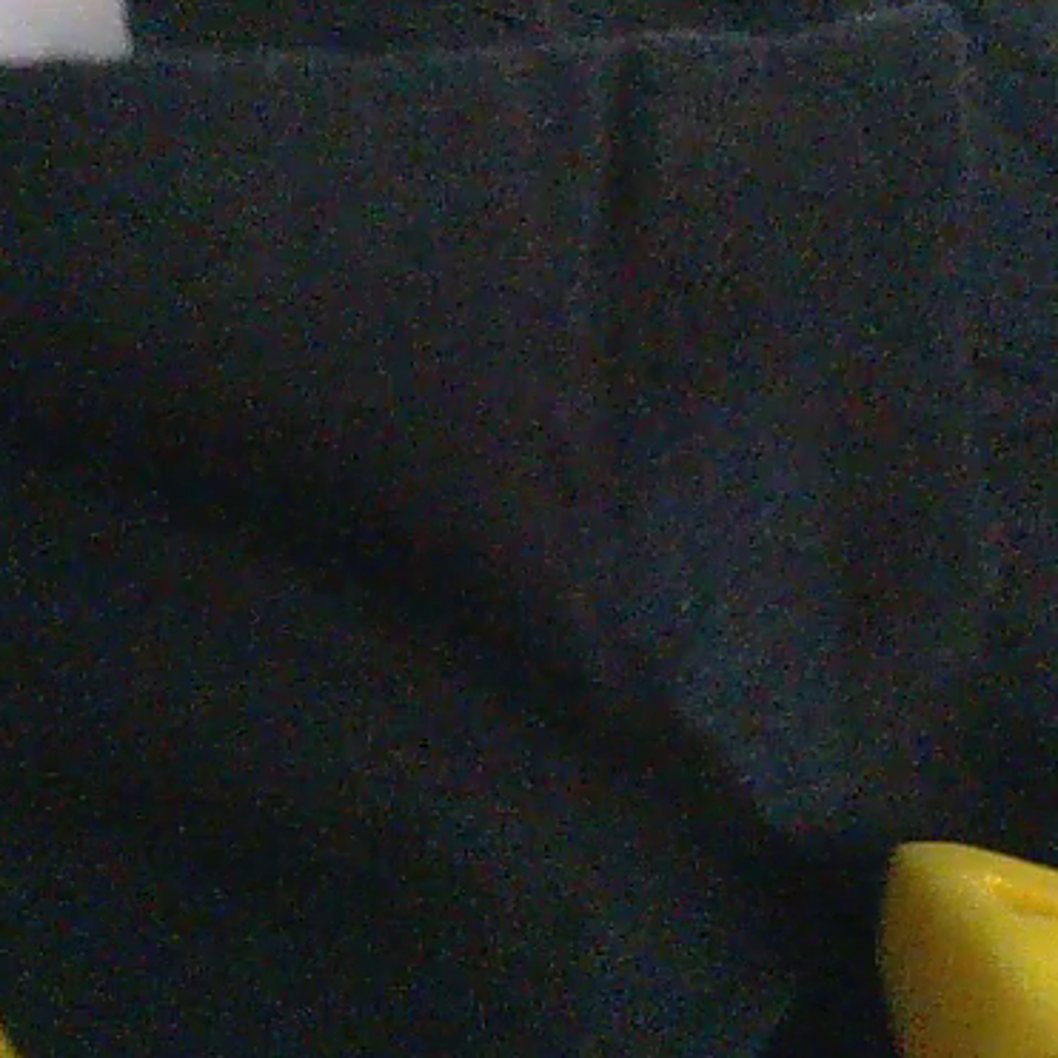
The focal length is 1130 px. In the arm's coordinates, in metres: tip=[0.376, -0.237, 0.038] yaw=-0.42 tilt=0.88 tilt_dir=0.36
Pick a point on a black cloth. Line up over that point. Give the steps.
Black cloth: at (509, 452)
Going straight down, the gripper lands at: (565, 903)
Offset right in the picture ≈ -0.019 m
Offset up in the picture ≈ 0.034 m
Picture right, in the arm's axes = (cos(yaw), sin(yaw)) = (cos(-0.42), sin(-0.42)) = (0.913, -0.408)
Picture up, in the arm's axes = (-sin(yaw), cos(yaw)) = (0.408, 0.913)
Move = offset right · picture right + offset up · picture up = -0.019 · (0.913, -0.408) + 0.034 · (0.408, 0.913) = (-0.003, 0.039) m
Target = tip + move = (0.376, -0.237) + (-0.003, 0.039) = (0.373, -0.198) m
Length of the move = √((-0.003)² + 0.039²) = 0.039 m
Lined up already (within 0.02 m)? 0.039 ≥ 0.02, so no
